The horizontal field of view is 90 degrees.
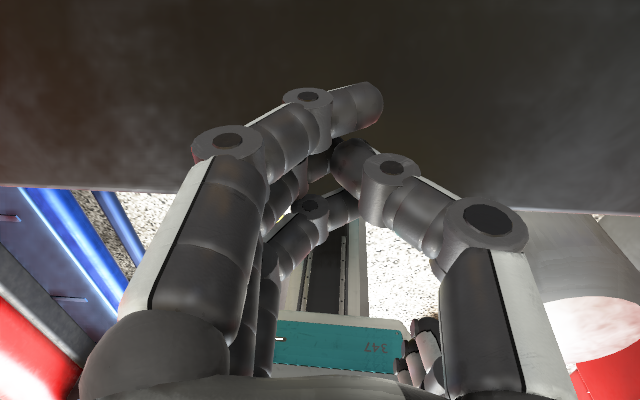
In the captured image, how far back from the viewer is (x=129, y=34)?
27.8cm

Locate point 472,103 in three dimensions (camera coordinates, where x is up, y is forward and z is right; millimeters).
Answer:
(88, 292, 139)

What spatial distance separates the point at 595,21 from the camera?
9.63 inches

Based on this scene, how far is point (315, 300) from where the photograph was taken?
2.449 ft

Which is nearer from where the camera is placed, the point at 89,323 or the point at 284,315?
the point at 284,315

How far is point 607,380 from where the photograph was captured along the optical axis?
1.957 meters

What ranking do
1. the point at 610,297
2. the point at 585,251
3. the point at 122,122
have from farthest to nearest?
the point at 585,251 → the point at 610,297 → the point at 122,122

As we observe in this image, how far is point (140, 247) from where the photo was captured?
1.510m

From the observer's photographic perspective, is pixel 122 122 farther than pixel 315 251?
No

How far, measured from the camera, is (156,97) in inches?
12.36

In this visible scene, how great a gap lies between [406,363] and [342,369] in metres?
0.293

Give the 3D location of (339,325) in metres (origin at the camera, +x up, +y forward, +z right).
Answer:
(-0.199, 0.510, 0.031)

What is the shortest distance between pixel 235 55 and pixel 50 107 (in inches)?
8.32

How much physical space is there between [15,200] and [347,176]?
1.541 m

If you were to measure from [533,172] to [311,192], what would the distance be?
23.6 centimetres

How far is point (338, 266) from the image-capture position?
82.4 centimetres

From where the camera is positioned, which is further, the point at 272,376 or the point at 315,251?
the point at 315,251

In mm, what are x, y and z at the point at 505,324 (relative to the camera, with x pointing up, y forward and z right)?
(-25, 65, 38)

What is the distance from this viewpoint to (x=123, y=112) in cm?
32.7

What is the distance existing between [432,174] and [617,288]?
29.30 inches

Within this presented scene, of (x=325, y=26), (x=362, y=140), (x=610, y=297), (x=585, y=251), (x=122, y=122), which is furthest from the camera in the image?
(x=585, y=251)

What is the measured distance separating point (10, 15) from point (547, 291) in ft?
3.402

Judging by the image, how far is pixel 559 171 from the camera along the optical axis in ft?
1.083
